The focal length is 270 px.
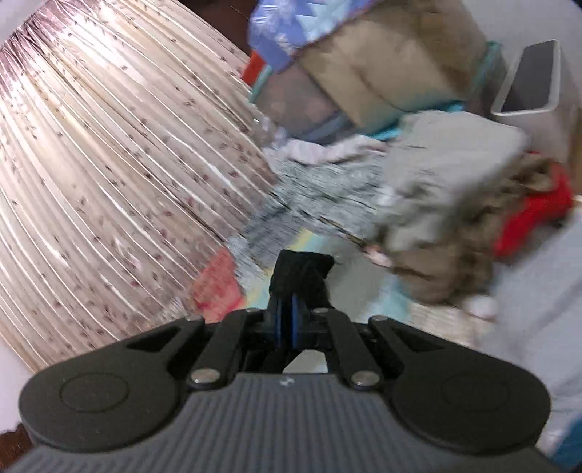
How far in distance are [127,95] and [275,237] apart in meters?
1.07

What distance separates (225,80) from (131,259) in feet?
3.36

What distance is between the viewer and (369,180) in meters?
0.61

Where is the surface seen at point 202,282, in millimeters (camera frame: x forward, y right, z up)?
(1064, -342, -209)

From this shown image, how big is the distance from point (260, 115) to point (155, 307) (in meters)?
1.12

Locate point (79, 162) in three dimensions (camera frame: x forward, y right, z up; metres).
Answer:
(1.057, -1.051, 0.352)

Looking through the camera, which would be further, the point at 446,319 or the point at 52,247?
the point at 52,247

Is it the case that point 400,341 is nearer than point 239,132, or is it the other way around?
point 400,341

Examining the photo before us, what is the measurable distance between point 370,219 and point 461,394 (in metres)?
0.57

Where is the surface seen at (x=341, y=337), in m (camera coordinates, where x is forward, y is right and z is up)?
(0.075, 0.016, -0.031)

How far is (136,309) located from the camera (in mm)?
1203

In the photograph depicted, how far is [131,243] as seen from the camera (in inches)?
46.43

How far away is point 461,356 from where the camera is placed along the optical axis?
5.6 cm

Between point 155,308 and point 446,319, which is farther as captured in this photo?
point 155,308

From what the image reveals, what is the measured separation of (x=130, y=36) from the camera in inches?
40.70

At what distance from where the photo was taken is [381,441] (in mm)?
35

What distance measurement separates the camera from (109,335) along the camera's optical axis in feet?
3.78

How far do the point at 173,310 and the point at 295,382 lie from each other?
1093mm

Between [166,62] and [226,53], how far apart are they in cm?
32.7

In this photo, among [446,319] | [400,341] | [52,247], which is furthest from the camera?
[52,247]

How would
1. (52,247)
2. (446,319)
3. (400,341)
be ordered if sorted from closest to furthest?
(400,341)
(446,319)
(52,247)

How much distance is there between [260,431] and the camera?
0.04 meters

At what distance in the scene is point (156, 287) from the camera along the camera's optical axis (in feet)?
4.07
